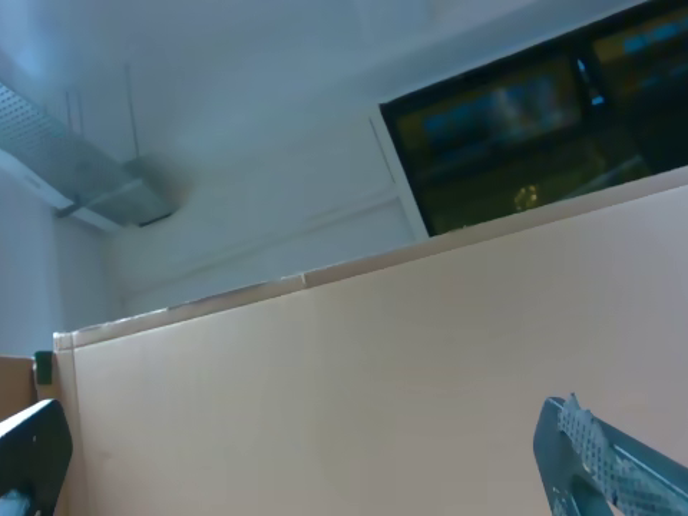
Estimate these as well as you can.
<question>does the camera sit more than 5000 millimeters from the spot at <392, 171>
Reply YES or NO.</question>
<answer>NO</answer>
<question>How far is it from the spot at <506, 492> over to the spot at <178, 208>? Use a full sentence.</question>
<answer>In the real scene, the spot at <506, 492> and the spot at <178, 208> are separated by 2500 millimeters, point to point.</answer>
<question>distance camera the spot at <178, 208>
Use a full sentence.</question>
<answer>The distance from the camera to the spot at <178, 208> is 2794 millimeters.</answer>
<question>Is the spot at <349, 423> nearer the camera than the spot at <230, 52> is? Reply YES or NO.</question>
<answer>YES</answer>
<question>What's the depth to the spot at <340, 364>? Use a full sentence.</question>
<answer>The distance from the camera to the spot at <340, 364> is 834 millimeters.</answer>
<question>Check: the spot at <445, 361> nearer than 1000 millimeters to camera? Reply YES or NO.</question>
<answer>YES</answer>
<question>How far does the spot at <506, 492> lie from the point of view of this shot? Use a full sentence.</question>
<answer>The spot at <506, 492> appears at a camera distance of 758 millimeters.</answer>
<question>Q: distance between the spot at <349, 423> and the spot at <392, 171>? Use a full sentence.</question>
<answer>Measured in 3D, the distance from the spot at <349, 423> to the spot at <392, 171> is 2064 millimeters.</answer>
